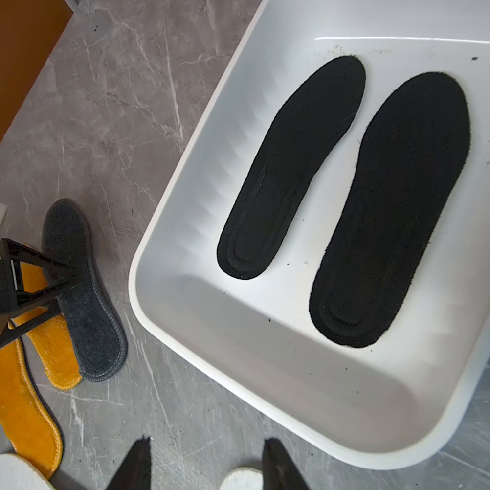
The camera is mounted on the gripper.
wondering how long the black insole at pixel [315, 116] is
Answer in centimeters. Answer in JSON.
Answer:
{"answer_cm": 23.8}
